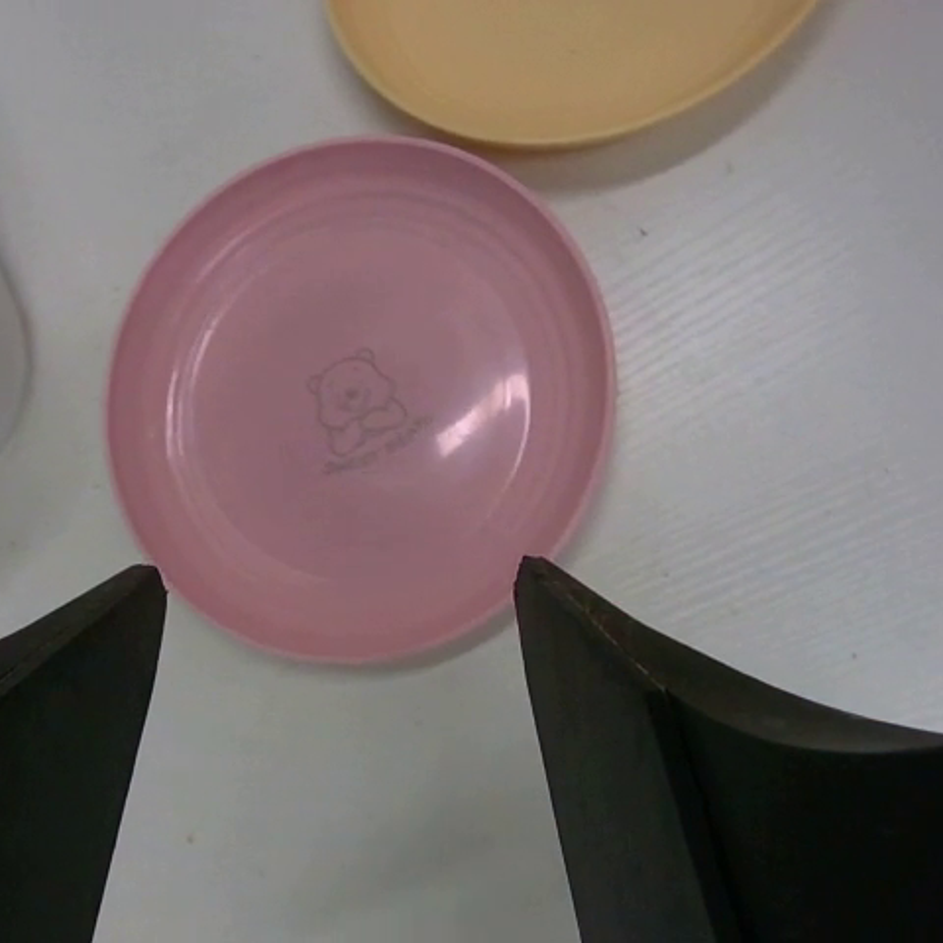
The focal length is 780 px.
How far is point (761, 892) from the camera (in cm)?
6.1
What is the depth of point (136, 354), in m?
0.321
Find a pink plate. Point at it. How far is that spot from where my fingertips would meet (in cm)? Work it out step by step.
Where the fingertips would meet: pixel (338, 577), depth ~ 14.9 cm
Pink plate: pixel (362, 393), depth ~ 31.1 cm
Forward = object depth - fingertip depth = 31.1 - 14.9 = 16.2 cm
Right of the fingertips ~ 0.4 cm
Down from the fingertips ~ -5.2 cm
Straight-line distance = sqrt(forward**2 + right**2 + down**2) = sqrt(16.2**2 + 0.4**2 + (-5.2)**2) = 17.0 cm
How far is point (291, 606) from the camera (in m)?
0.305
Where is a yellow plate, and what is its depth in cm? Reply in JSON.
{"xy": [558, 61], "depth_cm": 30.0}
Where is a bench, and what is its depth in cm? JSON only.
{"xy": [833, 393], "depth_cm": 26.5}
